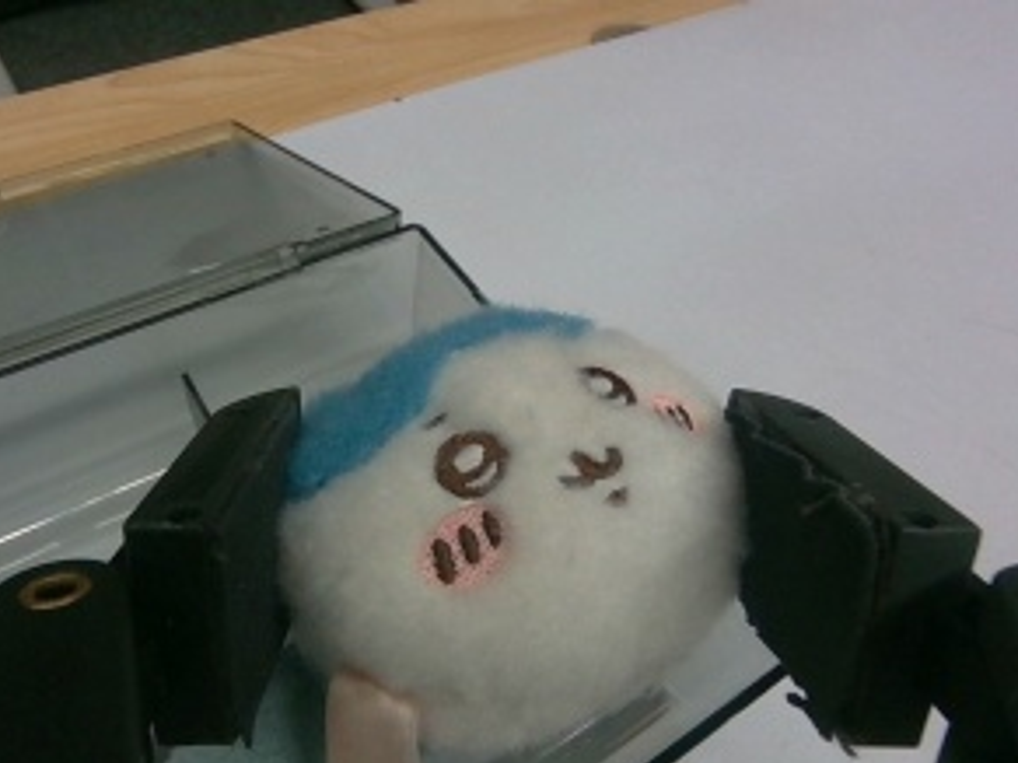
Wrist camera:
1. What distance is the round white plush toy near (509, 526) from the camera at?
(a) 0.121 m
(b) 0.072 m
(b) 0.072 m
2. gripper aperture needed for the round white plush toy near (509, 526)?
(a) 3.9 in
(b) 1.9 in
(b) 1.9 in
